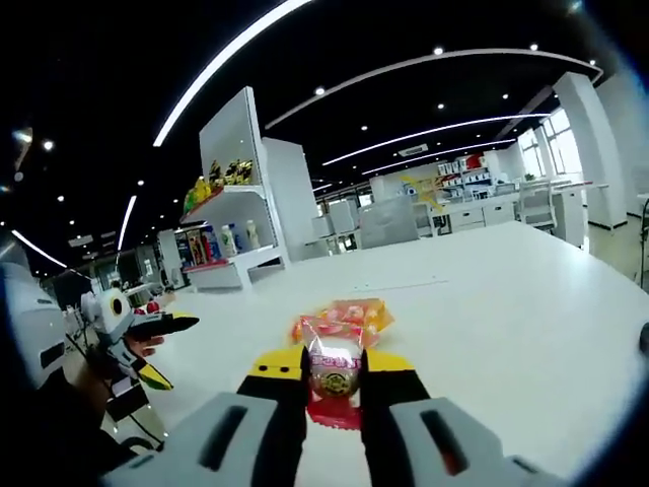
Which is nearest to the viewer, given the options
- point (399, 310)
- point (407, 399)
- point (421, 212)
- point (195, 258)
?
point (407, 399)

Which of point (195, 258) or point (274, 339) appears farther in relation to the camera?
point (195, 258)

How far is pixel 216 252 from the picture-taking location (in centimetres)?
121.4

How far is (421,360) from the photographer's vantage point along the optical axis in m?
0.252

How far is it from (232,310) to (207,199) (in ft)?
2.311

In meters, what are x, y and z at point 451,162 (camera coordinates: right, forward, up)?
(3.351, 5.080, 2.323)

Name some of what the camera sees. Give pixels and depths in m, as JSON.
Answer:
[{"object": "bench", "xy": [507, 304], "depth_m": 0.283}]

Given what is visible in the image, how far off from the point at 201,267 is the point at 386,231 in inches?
51.90

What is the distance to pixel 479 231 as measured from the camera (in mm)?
853

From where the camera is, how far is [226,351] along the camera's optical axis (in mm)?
404

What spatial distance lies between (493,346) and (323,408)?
0.274m

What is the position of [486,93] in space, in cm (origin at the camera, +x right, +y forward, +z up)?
(299.3, 256.7, 295.9)

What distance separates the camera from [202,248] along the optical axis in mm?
1310

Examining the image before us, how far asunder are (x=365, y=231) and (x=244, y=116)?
4.148 ft

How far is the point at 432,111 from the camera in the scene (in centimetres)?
351.6

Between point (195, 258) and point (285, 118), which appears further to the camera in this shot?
point (285, 118)

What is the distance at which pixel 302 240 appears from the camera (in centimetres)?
320.8

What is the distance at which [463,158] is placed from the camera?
16.126ft
